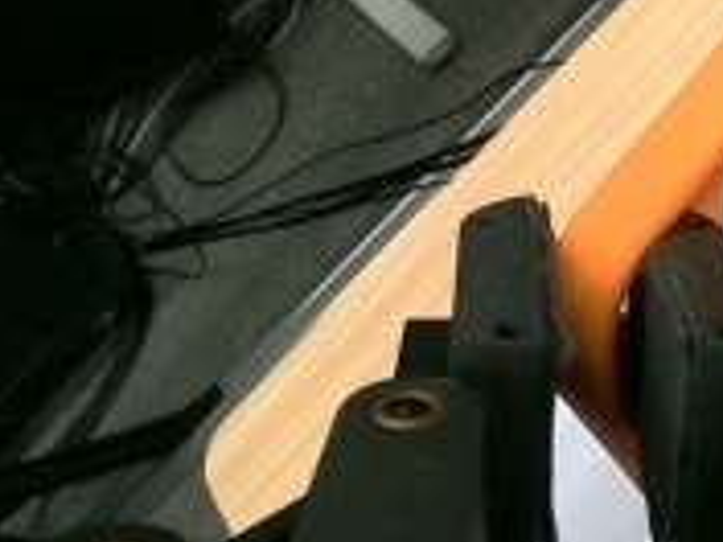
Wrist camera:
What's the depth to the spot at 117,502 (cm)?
144.1 centimetres or so.
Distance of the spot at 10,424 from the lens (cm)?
Around 147.8 centimetres.
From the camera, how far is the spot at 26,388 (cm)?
Maybe 148.3 centimetres.
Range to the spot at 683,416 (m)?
Roughly 0.078 metres from the viewpoint.
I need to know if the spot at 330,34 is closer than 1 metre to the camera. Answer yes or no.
no
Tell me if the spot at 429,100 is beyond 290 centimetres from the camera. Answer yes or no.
no
